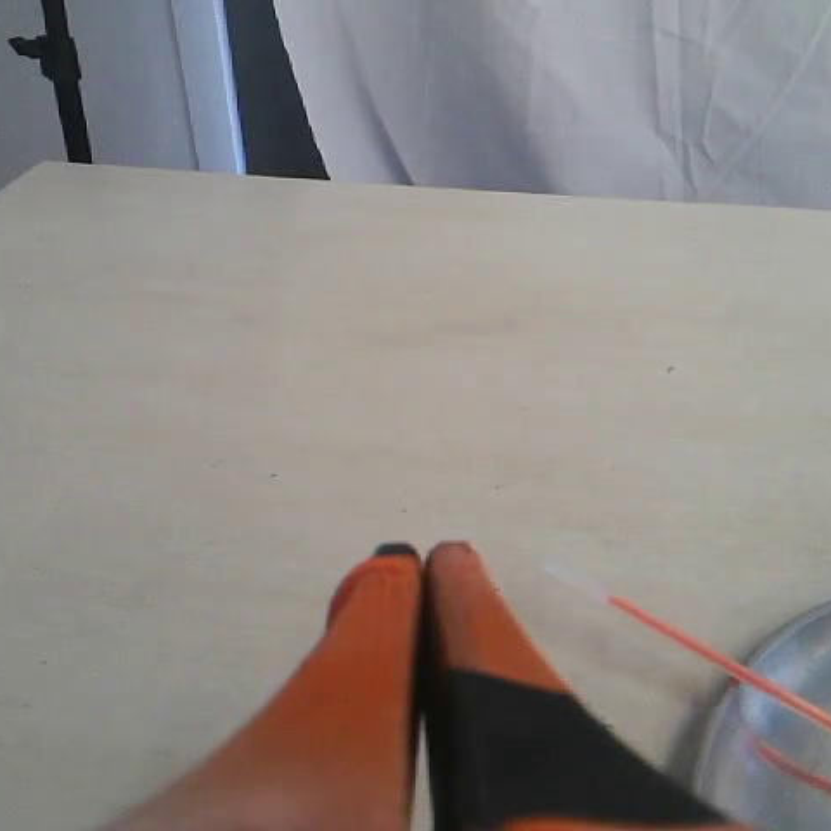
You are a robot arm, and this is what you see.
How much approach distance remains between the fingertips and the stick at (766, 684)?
0.137 m.
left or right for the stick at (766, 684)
Right.
